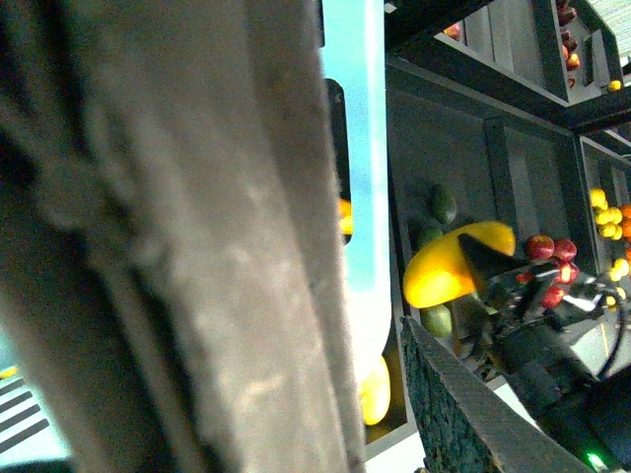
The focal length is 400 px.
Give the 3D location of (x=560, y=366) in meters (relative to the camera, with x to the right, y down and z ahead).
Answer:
(0.189, 0.096, 0.300)

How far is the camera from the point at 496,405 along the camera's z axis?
0.229 feet

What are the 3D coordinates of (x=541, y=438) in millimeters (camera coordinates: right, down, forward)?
(36, 31, 62)

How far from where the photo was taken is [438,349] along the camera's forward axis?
8.7cm

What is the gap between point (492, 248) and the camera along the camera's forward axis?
335 mm

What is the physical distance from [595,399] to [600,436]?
0.93 inches

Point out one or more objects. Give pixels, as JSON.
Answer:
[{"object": "mango", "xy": [449, 267]}]

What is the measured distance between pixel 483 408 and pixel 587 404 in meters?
0.276

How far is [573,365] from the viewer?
299mm

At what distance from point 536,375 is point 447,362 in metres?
0.275

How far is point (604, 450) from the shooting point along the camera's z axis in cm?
26.1

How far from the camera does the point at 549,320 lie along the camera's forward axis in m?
0.341

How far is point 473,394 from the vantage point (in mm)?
73

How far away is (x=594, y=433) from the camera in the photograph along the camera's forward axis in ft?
0.873
